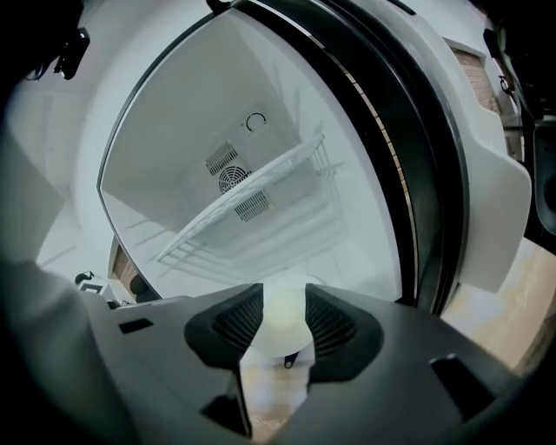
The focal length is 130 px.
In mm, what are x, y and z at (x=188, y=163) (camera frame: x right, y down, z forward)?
(-250, -156, 301)

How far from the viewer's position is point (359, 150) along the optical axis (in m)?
0.086

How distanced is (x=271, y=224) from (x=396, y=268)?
0.887ft

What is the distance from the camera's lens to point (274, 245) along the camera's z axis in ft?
1.150

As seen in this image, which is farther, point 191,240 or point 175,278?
point 191,240

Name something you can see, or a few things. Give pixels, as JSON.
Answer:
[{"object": "plate", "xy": [282, 322]}]

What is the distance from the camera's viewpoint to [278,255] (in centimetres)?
35.7

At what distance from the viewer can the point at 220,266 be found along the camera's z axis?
1.180 feet

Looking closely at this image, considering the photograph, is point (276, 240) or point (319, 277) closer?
point (319, 277)

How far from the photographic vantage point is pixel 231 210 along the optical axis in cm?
33.3

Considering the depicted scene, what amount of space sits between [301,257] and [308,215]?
110 millimetres

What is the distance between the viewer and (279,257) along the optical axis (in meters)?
0.359

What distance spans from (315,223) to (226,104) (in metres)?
0.338

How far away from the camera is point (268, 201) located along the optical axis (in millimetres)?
315

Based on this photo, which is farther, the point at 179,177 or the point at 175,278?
the point at 179,177

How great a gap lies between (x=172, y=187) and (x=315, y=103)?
1.340 ft

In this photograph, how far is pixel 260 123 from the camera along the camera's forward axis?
25.6 centimetres

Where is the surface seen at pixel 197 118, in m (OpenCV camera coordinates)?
(-0.166, -0.207, 0.200)
